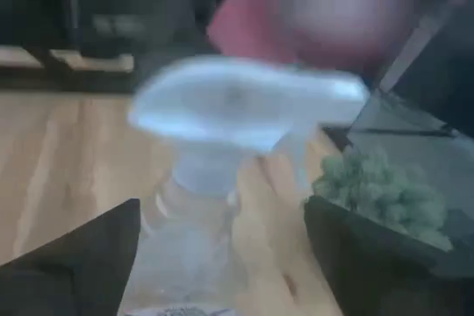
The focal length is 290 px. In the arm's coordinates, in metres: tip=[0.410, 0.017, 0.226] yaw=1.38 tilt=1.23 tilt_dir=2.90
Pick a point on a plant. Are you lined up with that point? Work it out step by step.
Plant: pixel (381, 190)
Where the gripper would land if lowered straight down: below the picture
Gap right in the picture ≈ 0.191 m
Gap up in the picture ≈ 0.127 m
Picture right, in the arm's axes = (cos(yaw), sin(yaw)) = (cos(1.38), sin(1.38)) = (0.190, 0.982)
Picture up, in the arm's axes = (-sin(yaw), cos(yaw)) = (-0.982, 0.190)
Move = gap right × picture right + gap up × picture up = 0.191 × (0.190, 0.982) + 0.127 × (-0.982, 0.190) = (-0.088, 0.212) m
Target = tip + move = (0.410, 0.017) + (-0.088, 0.212) = (0.322, 0.229) m
Distance to move = √((-0.088)² + 0.212²) = 0.230 m
Lined up (within 0.02 m)? 0.230 ≥ 0.02, so no
